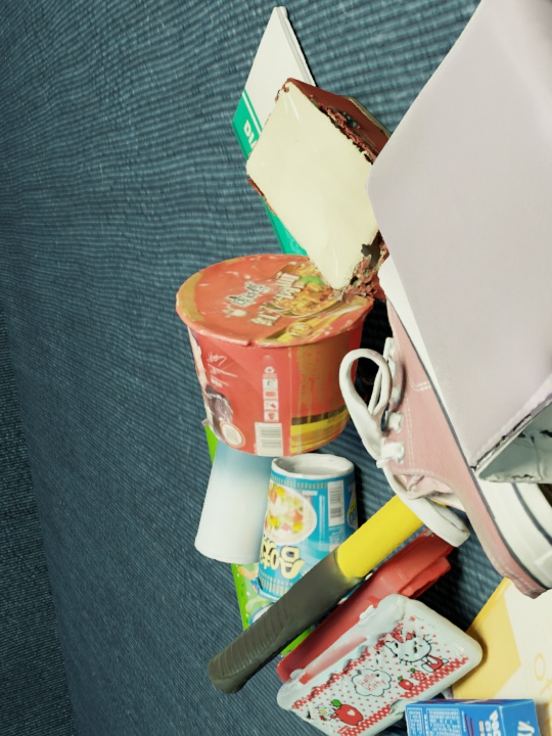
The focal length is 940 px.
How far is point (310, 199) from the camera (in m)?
0.600
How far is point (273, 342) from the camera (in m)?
0.638
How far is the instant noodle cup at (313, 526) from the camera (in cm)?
79.8
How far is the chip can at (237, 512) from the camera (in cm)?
90.5
